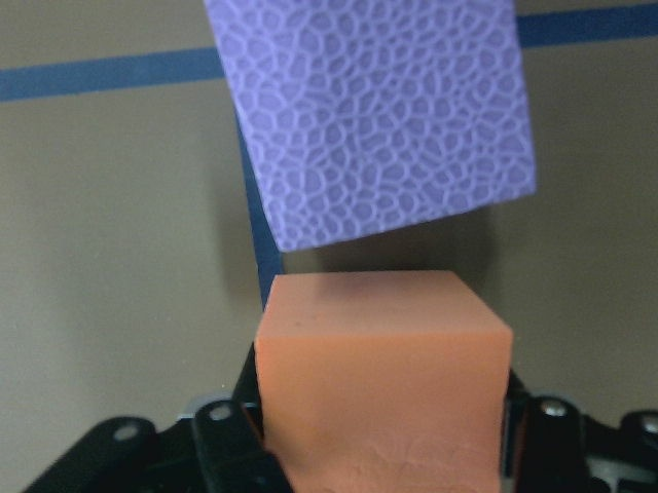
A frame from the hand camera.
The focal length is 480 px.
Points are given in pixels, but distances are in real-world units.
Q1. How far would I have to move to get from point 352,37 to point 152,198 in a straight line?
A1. about 103 millimetres

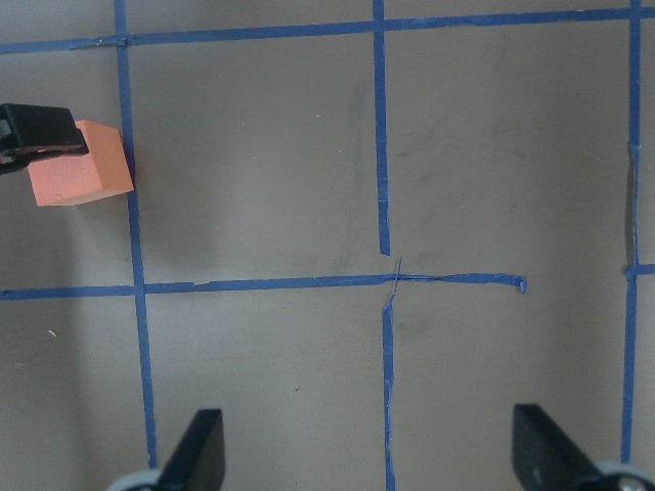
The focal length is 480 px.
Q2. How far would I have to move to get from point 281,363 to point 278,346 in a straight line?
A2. about 18 millimetres

